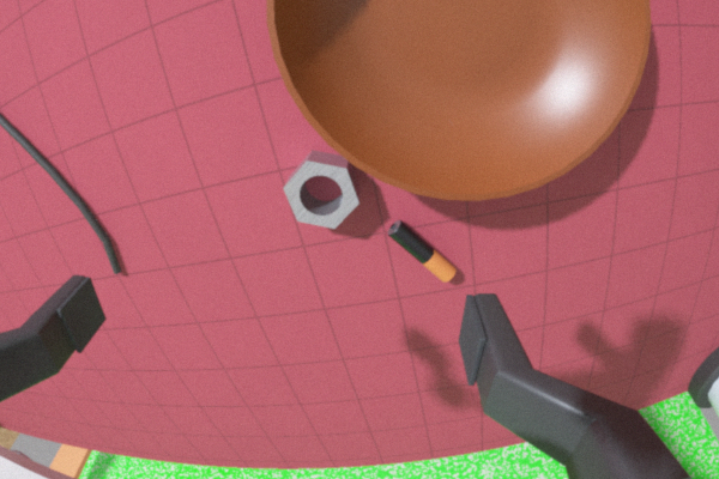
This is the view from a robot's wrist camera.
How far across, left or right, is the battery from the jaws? right: 54 mm
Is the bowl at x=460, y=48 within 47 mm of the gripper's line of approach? no
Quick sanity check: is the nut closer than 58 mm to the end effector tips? no
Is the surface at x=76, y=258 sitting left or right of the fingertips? left
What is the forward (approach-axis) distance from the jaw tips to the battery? approximately 105 mm
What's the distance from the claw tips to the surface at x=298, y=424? approximately 252 mm
